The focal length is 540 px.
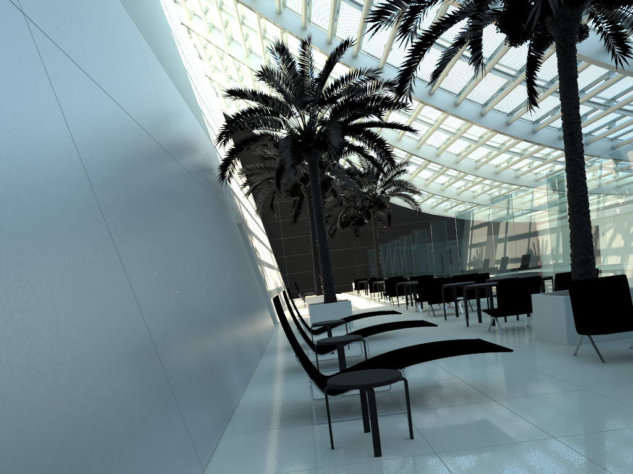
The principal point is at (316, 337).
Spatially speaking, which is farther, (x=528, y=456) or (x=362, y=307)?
(x=362, y=307)

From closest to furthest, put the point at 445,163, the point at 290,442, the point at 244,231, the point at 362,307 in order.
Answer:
the point at 290,442 < the point at 244,231 < the point at 362,307 < the point at 445,163

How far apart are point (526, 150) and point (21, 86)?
2215 centimetres

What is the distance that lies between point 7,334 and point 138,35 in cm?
830

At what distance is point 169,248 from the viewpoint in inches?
210

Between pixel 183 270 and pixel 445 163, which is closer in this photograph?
pixel 183 270

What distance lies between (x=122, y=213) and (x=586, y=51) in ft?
41.9

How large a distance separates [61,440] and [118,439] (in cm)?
53

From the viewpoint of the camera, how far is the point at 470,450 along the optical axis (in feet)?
11.9

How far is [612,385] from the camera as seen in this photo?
4.84 m

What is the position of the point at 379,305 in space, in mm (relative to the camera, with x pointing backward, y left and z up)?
(-19658, -2311, 1167)

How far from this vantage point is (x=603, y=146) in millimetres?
18751

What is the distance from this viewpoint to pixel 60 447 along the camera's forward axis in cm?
212

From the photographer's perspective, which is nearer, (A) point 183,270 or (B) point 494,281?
(A) point 183,270

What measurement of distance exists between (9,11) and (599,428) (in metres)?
4.66

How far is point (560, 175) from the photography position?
961 centimetres

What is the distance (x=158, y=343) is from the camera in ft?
12.7

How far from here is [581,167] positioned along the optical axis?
23.9 ft

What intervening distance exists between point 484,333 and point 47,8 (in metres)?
7.40

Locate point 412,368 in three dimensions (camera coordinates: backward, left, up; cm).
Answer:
(-678, -120, -40)

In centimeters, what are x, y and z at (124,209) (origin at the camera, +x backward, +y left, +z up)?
(-422, 150, 100)

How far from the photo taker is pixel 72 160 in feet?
11.2

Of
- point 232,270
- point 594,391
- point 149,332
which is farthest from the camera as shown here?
point 232,270
